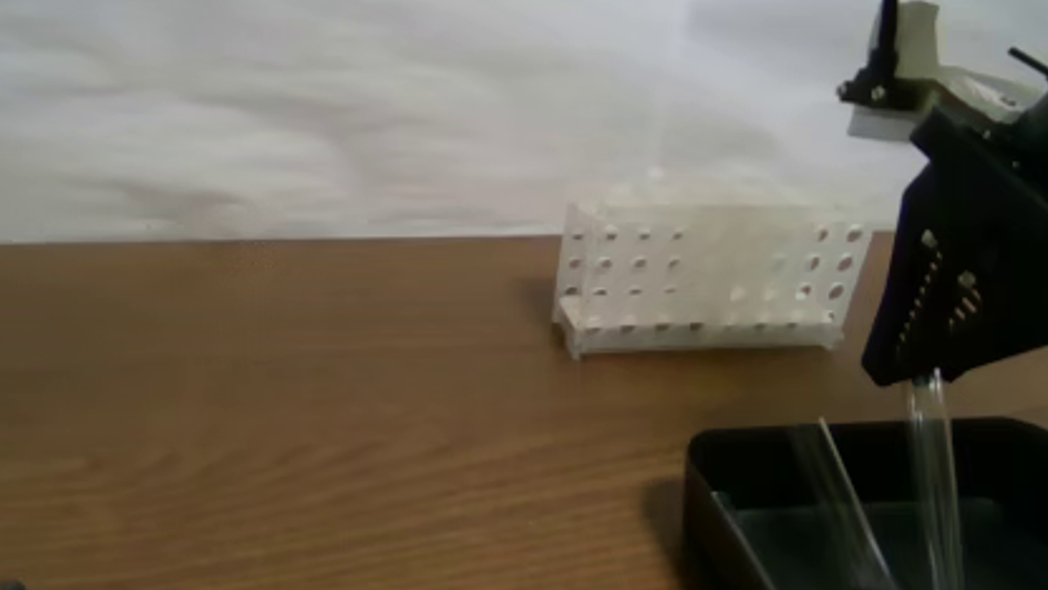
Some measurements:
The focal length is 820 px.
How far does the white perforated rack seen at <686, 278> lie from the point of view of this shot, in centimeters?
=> It's 48.7 cm away.
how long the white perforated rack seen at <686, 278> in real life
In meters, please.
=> That's around 0.187 m.
